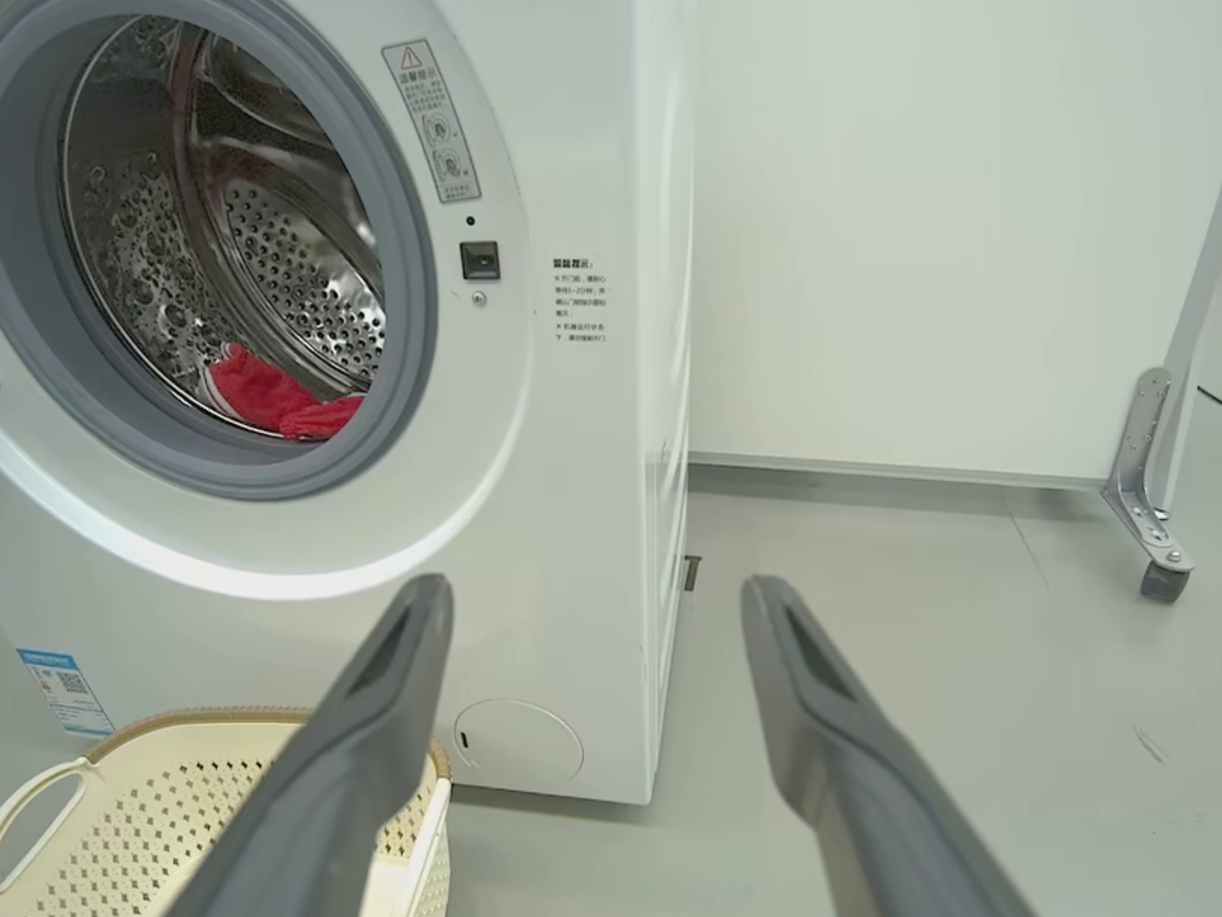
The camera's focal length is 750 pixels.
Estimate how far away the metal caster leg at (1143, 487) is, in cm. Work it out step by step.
True size ≈ 23.8 cm
Edge pixels: (1133, 400), (1157, 600)
Apparent size = √((1157 − 1133)² + (600 − 400)²) = 201 px
Depth = focal length × true size ÷ apparent size = 750 × 23.8 ÷ 201 = 88.8 cm
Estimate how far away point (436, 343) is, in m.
0.439
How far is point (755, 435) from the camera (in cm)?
101.6
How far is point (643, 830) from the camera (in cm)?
61.2
